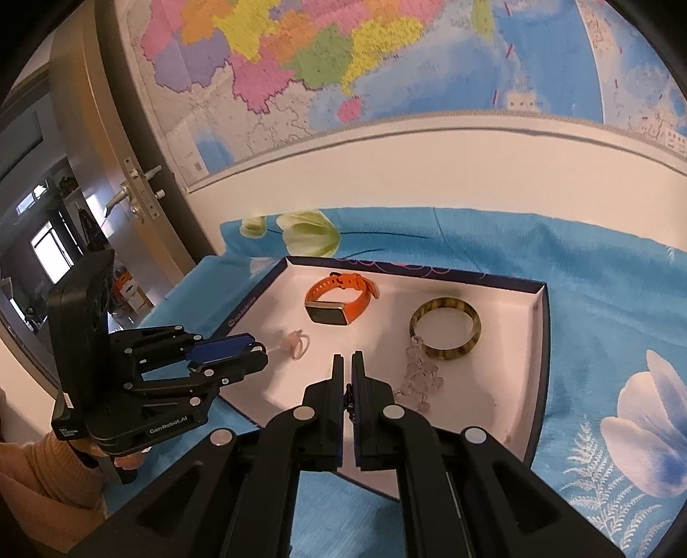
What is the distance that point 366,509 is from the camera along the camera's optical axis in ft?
0.421

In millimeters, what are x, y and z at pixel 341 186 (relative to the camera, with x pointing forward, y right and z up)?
(337, -5, 151)

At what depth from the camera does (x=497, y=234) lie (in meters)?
0.243

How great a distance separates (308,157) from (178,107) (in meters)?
0.347

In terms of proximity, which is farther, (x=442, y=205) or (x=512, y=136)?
(x=442, y=205)

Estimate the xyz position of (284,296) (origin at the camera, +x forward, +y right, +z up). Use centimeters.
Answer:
(31.8, -7.4, 0.1)

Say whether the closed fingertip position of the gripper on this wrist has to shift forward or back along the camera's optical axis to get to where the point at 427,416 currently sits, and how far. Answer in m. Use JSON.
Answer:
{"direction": "forward", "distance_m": 0.035}

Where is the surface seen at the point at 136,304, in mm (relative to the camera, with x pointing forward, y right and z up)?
(2220, -2285, -82)

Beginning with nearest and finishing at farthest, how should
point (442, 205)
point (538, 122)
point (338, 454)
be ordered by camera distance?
point (338, 454) → point (538, 122) → point (442, 205)

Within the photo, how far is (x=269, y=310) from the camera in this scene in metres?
0.306

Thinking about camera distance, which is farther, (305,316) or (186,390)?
(305,316)

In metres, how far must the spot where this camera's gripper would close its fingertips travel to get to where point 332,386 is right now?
0.035

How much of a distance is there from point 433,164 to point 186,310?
0.411 metres

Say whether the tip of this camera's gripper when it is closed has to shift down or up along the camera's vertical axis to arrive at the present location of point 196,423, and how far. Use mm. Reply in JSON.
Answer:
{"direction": "down", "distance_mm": 38}

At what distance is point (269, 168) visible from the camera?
0.373 meters

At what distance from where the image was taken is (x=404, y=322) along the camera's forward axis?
234 mm

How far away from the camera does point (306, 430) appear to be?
0.072 meters

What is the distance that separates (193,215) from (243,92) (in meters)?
0.437

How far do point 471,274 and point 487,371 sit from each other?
0.284 feet

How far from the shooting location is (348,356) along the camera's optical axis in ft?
0.740

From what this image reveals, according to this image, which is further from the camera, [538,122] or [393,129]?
[393,129]

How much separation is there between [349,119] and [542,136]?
8.45 inches

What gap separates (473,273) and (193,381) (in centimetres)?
23.4

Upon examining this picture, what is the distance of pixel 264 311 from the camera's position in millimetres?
304

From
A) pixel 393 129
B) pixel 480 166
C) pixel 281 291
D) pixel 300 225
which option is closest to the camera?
pixel 480 166

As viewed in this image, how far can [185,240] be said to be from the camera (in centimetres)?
60.5

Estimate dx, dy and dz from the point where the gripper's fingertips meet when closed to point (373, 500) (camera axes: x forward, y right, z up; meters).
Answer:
(0.003, 0.017, -0.095)
